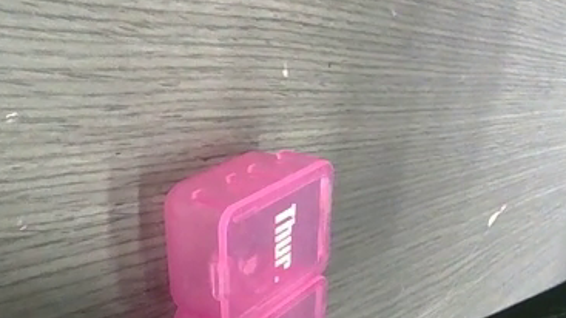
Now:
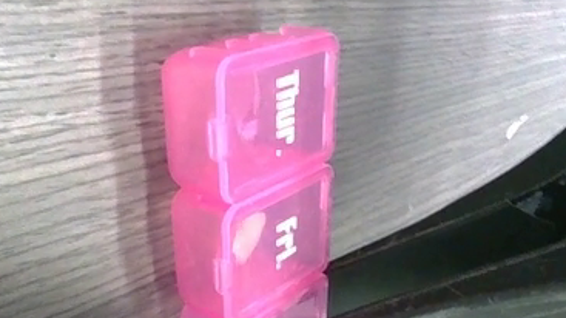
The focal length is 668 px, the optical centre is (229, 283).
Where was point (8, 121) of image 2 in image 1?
[75, 210]
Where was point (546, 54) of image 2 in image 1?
[525, 151]
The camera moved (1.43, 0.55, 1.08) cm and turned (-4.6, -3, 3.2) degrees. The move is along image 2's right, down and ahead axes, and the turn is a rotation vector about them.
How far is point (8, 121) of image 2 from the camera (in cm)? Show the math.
Same point in image 1: (75, 210)
Lens distortion: small
With the camera's turn undone = (75, 210) rotated by (4.6, 3, -3.2) degrees = (105, 164)
Disparity in x = 105 - 8 = 97 px
Pixels from centre = 105 - 229 = -124 px
Depth = (focal length * move right - pixels from centre * move ahead) / disparity = (668 * 1.43 - (-124) * 1.08) / 97 = (955.24 - (-133.92)) / 97 = 1089.16 / 97 = 11.2 cm
